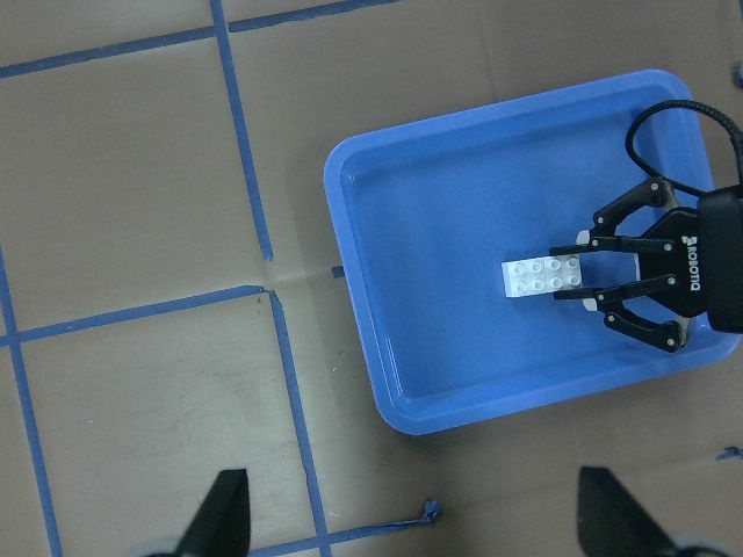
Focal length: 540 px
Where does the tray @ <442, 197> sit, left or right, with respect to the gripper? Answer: right
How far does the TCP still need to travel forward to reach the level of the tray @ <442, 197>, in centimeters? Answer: around 34.9cm
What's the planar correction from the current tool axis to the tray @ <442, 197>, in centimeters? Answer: 5.1cm to the right, 9.8cm up
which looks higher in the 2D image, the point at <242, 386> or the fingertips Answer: the point at <242, 386>
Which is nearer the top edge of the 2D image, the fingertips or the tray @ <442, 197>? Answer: the tray @ <442, 197>
